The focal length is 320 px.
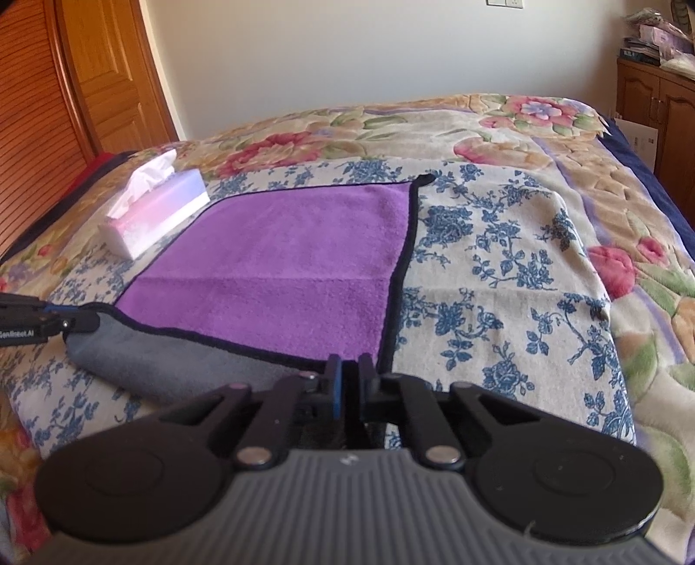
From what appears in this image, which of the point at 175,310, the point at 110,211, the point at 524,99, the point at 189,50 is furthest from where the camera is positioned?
the point at 189,50

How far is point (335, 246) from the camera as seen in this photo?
0.911ft

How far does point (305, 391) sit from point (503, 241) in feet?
0.744

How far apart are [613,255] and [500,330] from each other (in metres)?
0.191

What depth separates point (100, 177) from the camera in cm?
71.5

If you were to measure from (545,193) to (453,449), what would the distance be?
310 mm

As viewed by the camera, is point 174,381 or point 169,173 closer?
point 174,381

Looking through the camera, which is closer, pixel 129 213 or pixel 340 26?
pixel 129 213

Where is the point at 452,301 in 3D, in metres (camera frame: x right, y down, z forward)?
(0.067, 0.011, 0.203)

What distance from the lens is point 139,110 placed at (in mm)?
1343

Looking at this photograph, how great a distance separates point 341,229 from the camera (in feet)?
0.982

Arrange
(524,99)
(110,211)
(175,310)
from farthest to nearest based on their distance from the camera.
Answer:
(524,99) > (110,211) > (175,310)

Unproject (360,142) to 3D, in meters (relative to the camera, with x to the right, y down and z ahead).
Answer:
(0.021, -0.274, 0.576)

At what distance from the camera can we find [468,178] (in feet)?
1.181

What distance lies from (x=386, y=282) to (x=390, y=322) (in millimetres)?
31

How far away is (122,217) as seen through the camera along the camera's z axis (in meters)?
0.330

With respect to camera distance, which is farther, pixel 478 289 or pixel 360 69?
pixel 360 69

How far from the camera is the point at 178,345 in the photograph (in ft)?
0.658

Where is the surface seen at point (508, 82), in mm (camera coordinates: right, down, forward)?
(729, -929, 1129)

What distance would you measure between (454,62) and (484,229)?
1351 mm

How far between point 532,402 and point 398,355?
83 millimetres

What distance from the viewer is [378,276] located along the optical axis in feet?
0.741

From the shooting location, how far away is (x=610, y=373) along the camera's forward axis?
13.9 cm
